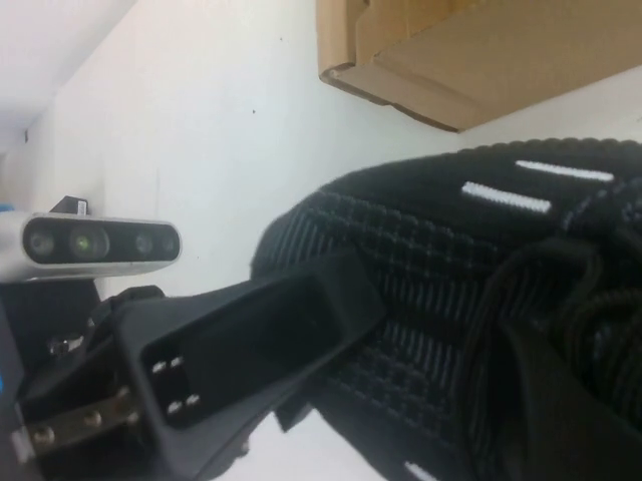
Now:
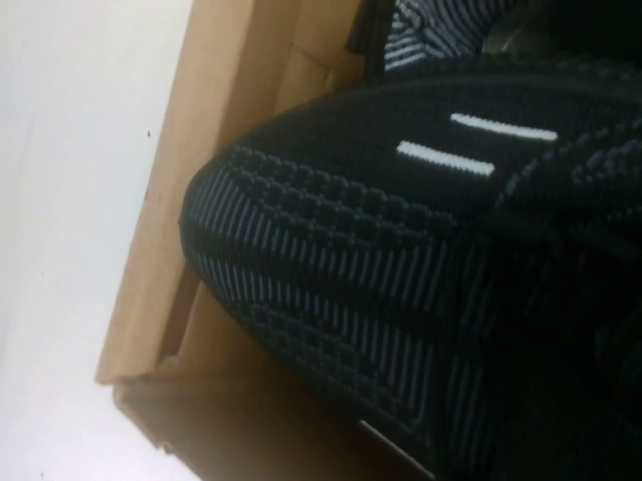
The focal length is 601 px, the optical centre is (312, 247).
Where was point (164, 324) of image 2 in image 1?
[342, 46]
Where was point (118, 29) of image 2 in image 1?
[208, 75]
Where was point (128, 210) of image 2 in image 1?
[255, 169]
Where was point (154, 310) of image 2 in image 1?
[335, 40]
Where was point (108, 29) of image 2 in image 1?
[200, 80]
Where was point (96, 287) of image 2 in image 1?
[246, 232]
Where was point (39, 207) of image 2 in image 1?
[180, 220]
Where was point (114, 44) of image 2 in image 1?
[208, 85]
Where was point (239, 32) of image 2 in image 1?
out of view
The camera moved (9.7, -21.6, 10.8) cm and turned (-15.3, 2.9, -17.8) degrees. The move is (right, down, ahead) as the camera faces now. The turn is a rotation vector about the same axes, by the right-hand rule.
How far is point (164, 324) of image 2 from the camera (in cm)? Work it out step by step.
Same point in image 1: (342, 46)
Lens distortion: small
Corrected for the turn = (342, 46) rotated by (15.3, -2.9, 17.8) degrees = (409, -133)
Disparity in y = -133 − 324 = -457 px
Pixels from centre = -133 − 247 = -380 px
Depth = (focal length × move down − pixels from centre × move ahead) ÷ disparity = (601 × (-21.6) − (-380) × 10.8) ÷ (-457) = (-12981.6 − (-4104)) ÷ (-457) = -8877.6 ÷ (-457) = 19.4 cm
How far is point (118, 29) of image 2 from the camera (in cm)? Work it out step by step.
Same point in image 1: (208, 75)
Lens distortion: small
Corrected for the turn = (208, 75) rotated by (15.3, -2.9, 17.8) degrees = (254, -152)
Disparity in y = -152 − 29 = -181 px
Pixels from centre = -152 − 247 = -399 px
Depth = (focal length × move down − pixels from centre × move ahead) ÷ disparity = (601 × (-21.6) − (-399) × 10.8) ÷ (-181) = (-12981.6 − (-4309.2)) ÷ (-181) = -8672.4 ÷ (-181) = 47.9 cm
